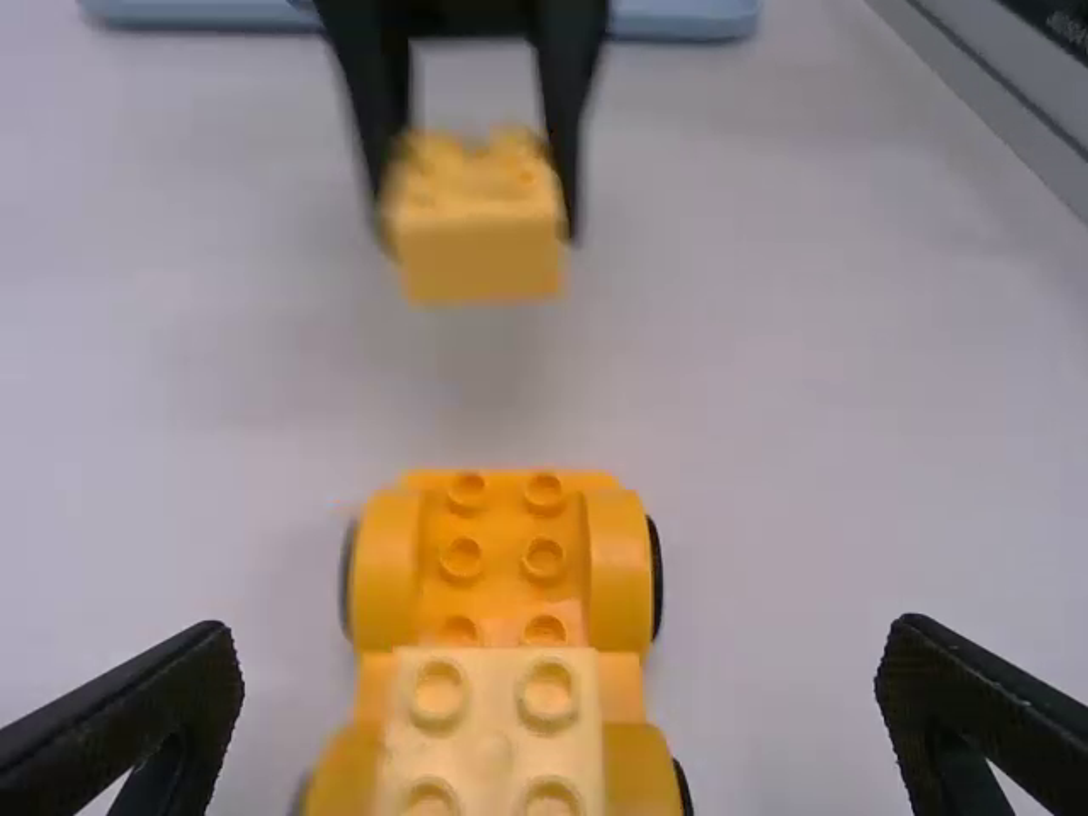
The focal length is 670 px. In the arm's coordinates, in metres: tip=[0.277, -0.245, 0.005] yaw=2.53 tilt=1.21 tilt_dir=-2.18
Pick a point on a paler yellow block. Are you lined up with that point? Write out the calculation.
Paler yellow block: pixel (493, 731)
Where the gripper would land if lowered straight down: (563, 678)
Offset right in the image ≈ -0.010 m
Offset up in the image ≈ -0.008 m
Image right, in the arm's axes = (cos(yaw), sin(yaw)) = (cos(2.53), sin(2.53)) = (-0.819, 0.574)
Image up, in the arm's axes = (-sin(yaw), cos(yaw)) = (-0.574, -0.819)
Move = offset right × image right + offset up × image up = -0.010 × (-0.819, 0.574) + (-0.008) × (-0.574, -0.819) = (0.013, 0.001) m
Goal = tip + move = (0.277, -0.245) + (0.013, 0.001) = (0.290, -0.244) m
Length of the move = √(0.013² + 0.001²) = 0.013 m
Lined up (within 0.02 m)? 0.013 < 0.02, so yes
